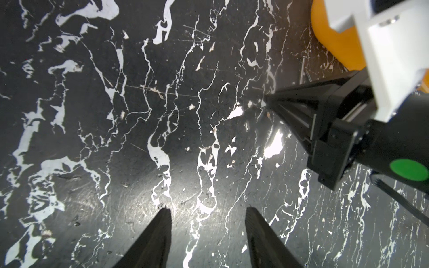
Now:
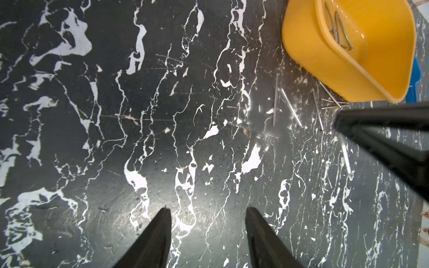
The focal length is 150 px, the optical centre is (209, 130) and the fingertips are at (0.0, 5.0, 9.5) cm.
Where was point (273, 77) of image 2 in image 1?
[299, 60]
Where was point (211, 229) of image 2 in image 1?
[231, 214]
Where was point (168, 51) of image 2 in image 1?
[196, 23]
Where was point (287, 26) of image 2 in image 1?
[315, 6]
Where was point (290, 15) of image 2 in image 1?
out of view
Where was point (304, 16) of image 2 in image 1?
out of view
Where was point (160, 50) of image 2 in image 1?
[188, 21]
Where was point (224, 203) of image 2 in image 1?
[245, 187]
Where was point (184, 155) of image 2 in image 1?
[207, 135]
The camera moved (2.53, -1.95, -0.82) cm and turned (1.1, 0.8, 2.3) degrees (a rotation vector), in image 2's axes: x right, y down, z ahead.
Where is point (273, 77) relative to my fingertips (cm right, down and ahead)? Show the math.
Match in image 1: (299, 60)
Lens distortion: small
Without the rotation = (299, 60) rotated by (-1.1, -0.8, -2.3) degrees = (293, 61)
Shift in x = 293 - 273 = 20 px
Pixels from centre = 293 - 209 = 84 px
Depth = (focal length × move right - pixels from centre × move ahead) / shift = (150 × 2.53 - 84 × (-0.82)) / 20 = (379.5 - (-68.88)) / 20 = 448.38 / 20 = 22.4 cm
Right of the camera ≈ 9.6 cm
Down from the camera ≈ -7.4 cm
From the fingertips = (right, down, depth) - fingertips = (9.6, -7.4, 22.4) - (0.0, 5.0, 9.5) = (9.6, -12.4, 12.9) cm
Between the fingers? no
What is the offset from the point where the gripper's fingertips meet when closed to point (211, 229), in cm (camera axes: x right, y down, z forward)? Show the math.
Match in image 1: (231, 214)
Lens distortion: small
Without the rotation = (231, 214) rotated by (-1.1, -0.8, -2.3) degrees = (233, 217)
Shift in x = 233 - 211 = 22 px
Pixels from centre = 233 - 209 = 24 px
Depth = (focal length × move right - pixels from centre × move ahead) / shift = (150 × 2.53 - 24 × (-0.82)) / 22 = (379.5 - (-19.68)) / 22 = 399.18 / 22 = 18.1 cm
Right of the camera ≈ 0.3 cm
Down from the camera ≈ 11.2 cm
From the fingertips = (right, down, depth) - fingertips = (0.3, 11.2, 18.1) - (0.0, 5.0, 9.5) = (0.3, 6.2, 8.6) cm
Between the fingers? no
